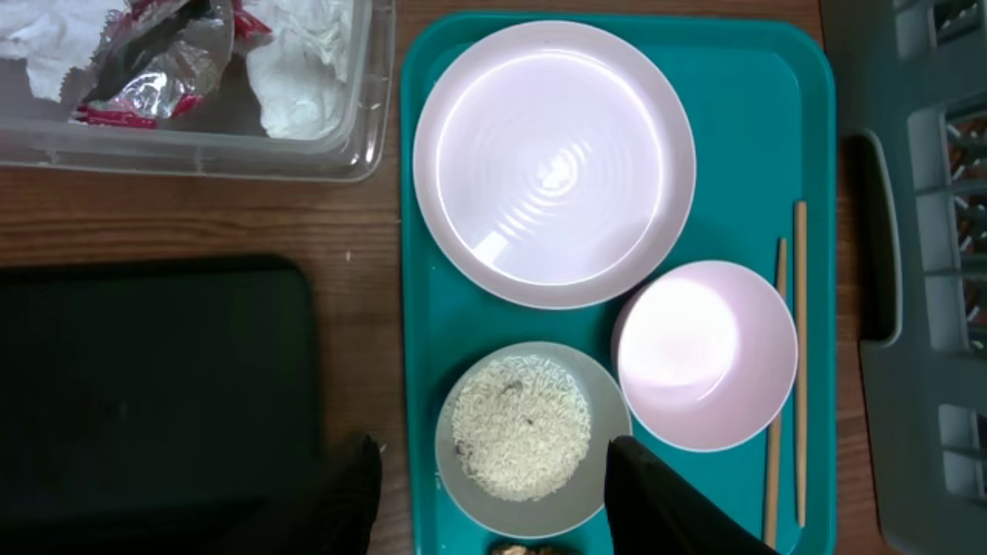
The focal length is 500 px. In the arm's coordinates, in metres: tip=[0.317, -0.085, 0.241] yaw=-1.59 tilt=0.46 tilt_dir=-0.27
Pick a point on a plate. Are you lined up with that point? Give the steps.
Plate: at (557, 147)
Spot straight below the gripper: (447, 325)
Offset right in the image ~ 0.073 m
Offset up in the image ~ 0.121 m
Image right, in the arm's axes = (cos(yaw), sin(yaw)) = (cos(-1.59), sin(-1.59)) = (-0.019, -1.000)
Image up, in the arm's axes = (-sin(yaw), cos(yaw)) = (1.000, -0.019)
Move = offset right * image right + offset up * image up = 0.073 * (-0.019, -1.000) + 0.121 * (1.000, -0.019) = (0.120, -0.075) m
New position = tip + move = (0.317, -0.085) + (0.120, -0.075) = (0.437, -0.160) m
Distance to move = sqrt(0.120**2 + (-0.075)**2) = 0.142 m
Lined up (within 0.02 m)? 0.142 >= 0.02, so no
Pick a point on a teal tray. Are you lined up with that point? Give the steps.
Teal tray: at (745, 68)
Spot straight below the gripper: (447, 325)
Offset right in the image ~ 0.211 m
Offset up in the image ~ 0.184 m
Image right, in the arm's axes = (cos(yaw), sin(yaw)) = (cos(-1.59), sin(-1.59)) = (-0.019, -1.000)
Image up, in the arm's axes = (-sin(yaw), cos(yaw)) = (1.000, -0.019)
Move = offset right * image right + offset up * image up = 0.211 * (-0.019, -1.000) + 0.184 * (1.000, -0.019) = (0.180, -0.214) m
New position = tip + move = (0.317, -0.085) + (0.180, -0.214) = (0.497, -0.299) m
Distance to move = sqrt(0.180**2 + (-0.214)**2) = 0.280 m
Lined up (within 0.02 m)? 0.280 >= 0.02, so no
